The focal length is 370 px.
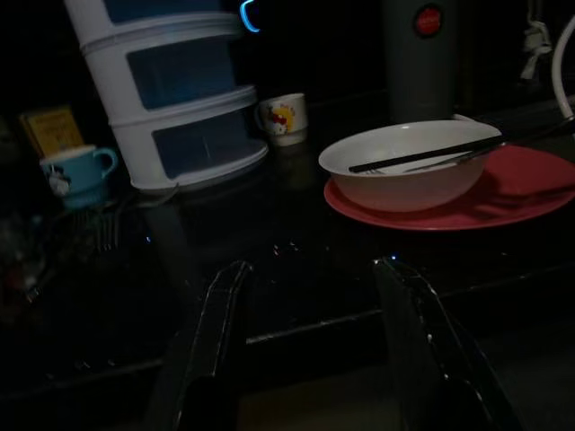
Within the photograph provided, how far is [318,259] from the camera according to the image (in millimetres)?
296

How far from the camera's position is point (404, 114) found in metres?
0.637

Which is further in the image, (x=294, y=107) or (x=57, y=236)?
(x=294, y=107)

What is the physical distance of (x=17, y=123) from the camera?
574 millimetres

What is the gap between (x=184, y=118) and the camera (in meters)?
0.497

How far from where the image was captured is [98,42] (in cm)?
46.5

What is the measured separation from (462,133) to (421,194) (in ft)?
0.341

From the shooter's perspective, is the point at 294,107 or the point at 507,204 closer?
the point at 507,204

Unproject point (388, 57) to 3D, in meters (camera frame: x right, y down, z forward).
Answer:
(0.168, -0.269, 0.622)

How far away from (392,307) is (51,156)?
0.650 meters

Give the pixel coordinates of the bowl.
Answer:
[401, 170]

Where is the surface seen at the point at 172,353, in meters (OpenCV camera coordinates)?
(-0.023, 0.027, 0.070)

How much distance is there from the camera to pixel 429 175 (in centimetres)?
27.6

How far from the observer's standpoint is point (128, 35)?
45.2cm

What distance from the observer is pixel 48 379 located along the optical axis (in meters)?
0.232

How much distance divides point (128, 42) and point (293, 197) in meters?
0.286

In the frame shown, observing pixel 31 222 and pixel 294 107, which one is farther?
pixel 294 107

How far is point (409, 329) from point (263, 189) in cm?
40.9
